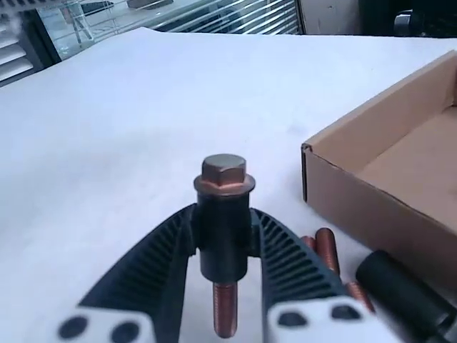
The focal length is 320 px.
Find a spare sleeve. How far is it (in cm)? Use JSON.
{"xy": [393, 285], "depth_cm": 16.3}
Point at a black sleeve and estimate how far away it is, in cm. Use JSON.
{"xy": [222, 242], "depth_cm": 12.4}
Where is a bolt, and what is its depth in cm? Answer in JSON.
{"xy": [223, 175], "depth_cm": 11.8}
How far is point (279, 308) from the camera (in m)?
0.080
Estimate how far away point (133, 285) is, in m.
0.090
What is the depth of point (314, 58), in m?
0.451
